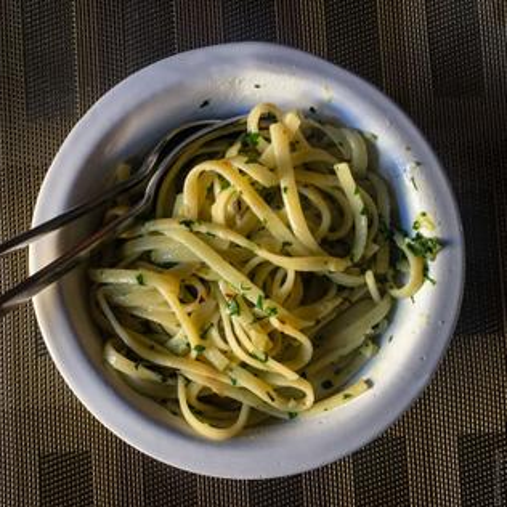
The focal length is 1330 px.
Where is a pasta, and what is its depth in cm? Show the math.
Position in the image: (257, 278)
Opposite edges: (141, 393), (369, 146)
Size in pixels = √((369 − 141)² + (393 − 146)²) = 336 px
Physical size ≈ 13.8 cm
Depth = focal length × physical size ÷ size in pixels = 1330 × 13.8 ÷ 336 = 54.6 cm
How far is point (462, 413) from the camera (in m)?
0.611
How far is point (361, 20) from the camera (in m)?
0.622
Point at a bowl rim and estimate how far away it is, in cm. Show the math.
Position in the image: (135, 417)
Opposite edges: (148, 453), (334, 64)
Size in pixels = √((334 − 148)² + (453 − 64)²) = 431 px
Physical size ≈ 17.3 cm
Depth = focal length × physical size ÷ size in pixels = 1330 × 17.3 ÷ 431 = 53.4 cm
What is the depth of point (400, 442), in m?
0.611
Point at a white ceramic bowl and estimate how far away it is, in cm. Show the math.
Position in the image: (228, 98)
Opposite edges: (183, 53), (315, 464)
Size in pixels = √((315 − 183)² + (464 − 53)²) = 432 px
Physical size ≈ 17.4 cm
Depth = focal length × physical size ÷ size in pixels = 1330 × 17.4 ÷ 432 = 53.6 cm
